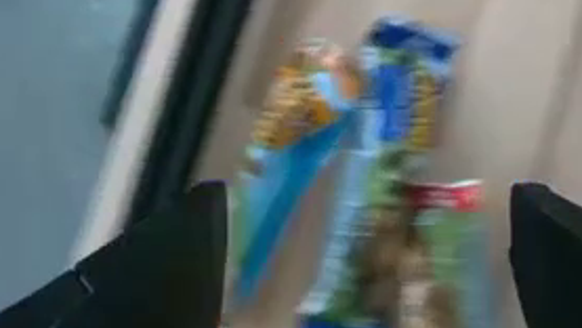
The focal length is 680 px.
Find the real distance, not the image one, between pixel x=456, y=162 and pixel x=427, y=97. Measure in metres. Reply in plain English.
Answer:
Somewhere around 0.032m.
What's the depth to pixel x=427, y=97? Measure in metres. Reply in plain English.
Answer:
Somewhere near 0.265m.
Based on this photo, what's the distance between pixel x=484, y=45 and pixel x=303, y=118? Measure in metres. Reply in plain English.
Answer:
Straight line: 0.081m.
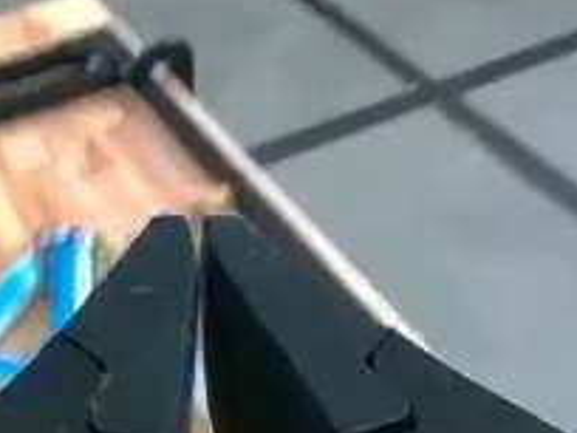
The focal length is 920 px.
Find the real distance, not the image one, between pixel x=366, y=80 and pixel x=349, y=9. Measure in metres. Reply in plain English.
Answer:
Somewhere around 0.340m.
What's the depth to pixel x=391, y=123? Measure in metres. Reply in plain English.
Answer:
Somewhere near 2.265m.
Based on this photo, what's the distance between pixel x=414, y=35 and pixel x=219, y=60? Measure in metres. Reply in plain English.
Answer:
Straight line: 0.539m.
